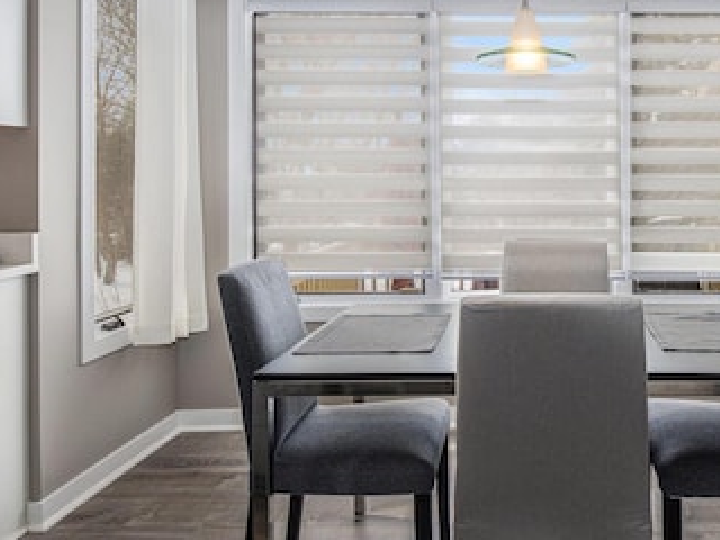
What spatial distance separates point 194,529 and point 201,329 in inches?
39.4

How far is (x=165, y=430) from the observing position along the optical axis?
4171 millimetres

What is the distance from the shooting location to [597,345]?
181cm

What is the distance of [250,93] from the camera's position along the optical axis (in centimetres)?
402

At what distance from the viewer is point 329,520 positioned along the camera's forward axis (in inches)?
123

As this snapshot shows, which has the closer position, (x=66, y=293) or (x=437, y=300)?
(x=66, y=293)

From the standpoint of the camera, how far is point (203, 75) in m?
4.03

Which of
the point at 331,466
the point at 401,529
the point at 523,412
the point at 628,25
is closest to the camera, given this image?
the point at 523,412

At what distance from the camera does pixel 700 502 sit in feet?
9.92

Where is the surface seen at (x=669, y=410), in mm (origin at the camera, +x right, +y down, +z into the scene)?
(956, 438, 2444)

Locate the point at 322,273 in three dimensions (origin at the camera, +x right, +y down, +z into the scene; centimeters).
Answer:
(-16, 1, 406)

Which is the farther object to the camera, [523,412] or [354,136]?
[354,136]

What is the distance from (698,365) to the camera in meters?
1.99

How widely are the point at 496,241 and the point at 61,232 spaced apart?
1.87 m

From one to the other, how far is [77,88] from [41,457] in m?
1.37

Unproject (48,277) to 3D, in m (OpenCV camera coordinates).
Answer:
(-1.10, 0.01, 3.18)

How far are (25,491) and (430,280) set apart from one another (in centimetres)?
184

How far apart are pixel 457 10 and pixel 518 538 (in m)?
2.63

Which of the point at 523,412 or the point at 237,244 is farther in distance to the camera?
the point at 237,244

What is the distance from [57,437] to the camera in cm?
331

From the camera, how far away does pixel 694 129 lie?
12.0 ft

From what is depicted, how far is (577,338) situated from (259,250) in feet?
8.24

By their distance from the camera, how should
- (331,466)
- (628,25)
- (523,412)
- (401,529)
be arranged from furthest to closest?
(628,25)
(401,529)
(331,466)
(523,412)
